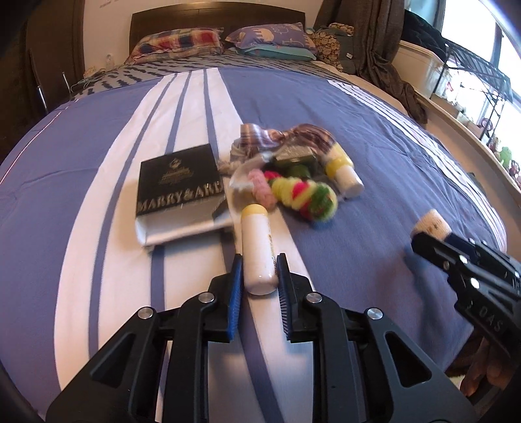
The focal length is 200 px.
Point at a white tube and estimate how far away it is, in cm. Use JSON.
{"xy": [257, 247], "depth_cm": 11.9}
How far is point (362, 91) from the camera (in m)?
0.719
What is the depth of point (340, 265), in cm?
13.5
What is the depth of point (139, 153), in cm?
21.0
